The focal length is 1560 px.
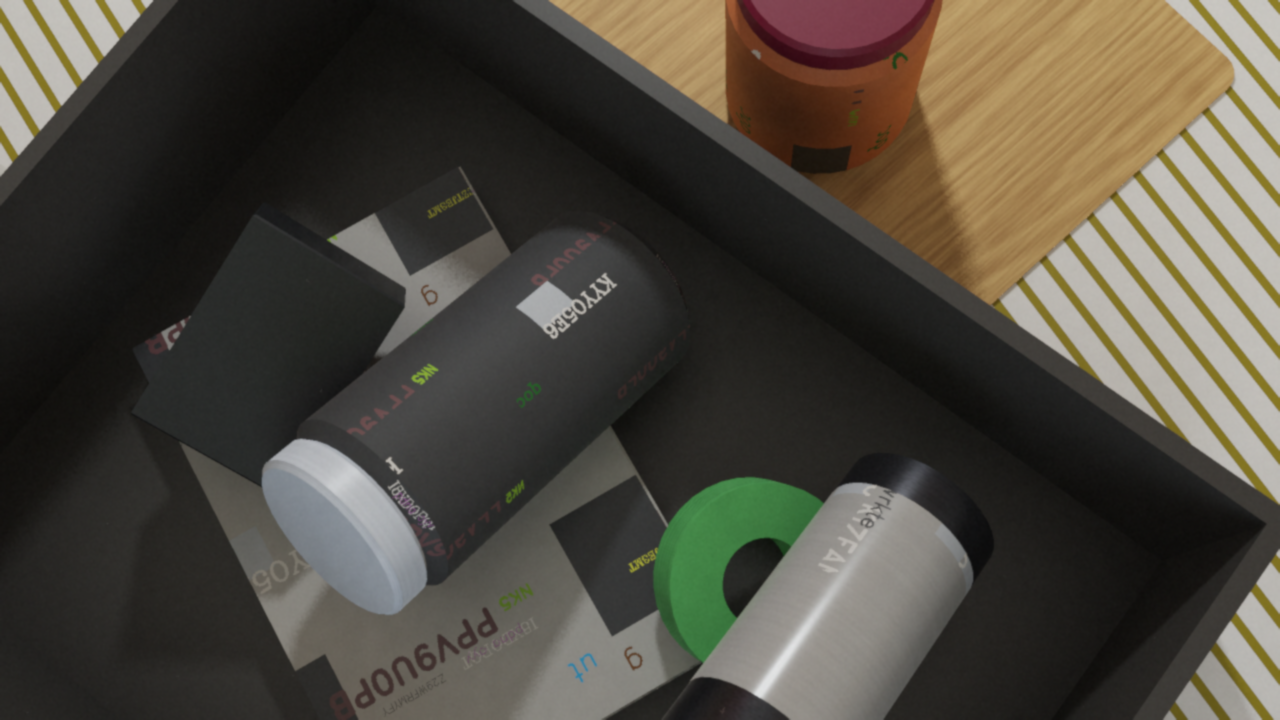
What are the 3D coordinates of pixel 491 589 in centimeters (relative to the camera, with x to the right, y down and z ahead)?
(-5.5, 8.5, 57.4)

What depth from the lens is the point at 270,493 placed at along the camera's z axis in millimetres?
518

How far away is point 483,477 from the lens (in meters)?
0.507

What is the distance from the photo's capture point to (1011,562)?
0.587m

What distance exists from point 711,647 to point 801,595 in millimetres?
63

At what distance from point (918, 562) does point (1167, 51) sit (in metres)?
0.263

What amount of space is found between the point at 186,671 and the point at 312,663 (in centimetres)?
5.9

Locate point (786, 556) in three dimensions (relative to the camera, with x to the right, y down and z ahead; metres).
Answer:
(0.049, 0.065, 0.516)

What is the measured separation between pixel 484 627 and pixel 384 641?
3.7cm

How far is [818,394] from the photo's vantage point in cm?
60.6

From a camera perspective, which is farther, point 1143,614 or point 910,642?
point 1143,614

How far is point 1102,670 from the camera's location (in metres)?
0.549

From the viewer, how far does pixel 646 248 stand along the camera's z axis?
1.822ft

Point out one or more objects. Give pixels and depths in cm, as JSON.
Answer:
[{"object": "jar", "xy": [477, 410], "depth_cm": 50.8}]

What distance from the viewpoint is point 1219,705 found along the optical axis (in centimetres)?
57.6

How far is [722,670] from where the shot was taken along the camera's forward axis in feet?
1.577

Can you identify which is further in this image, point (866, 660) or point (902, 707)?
point (902, 707)
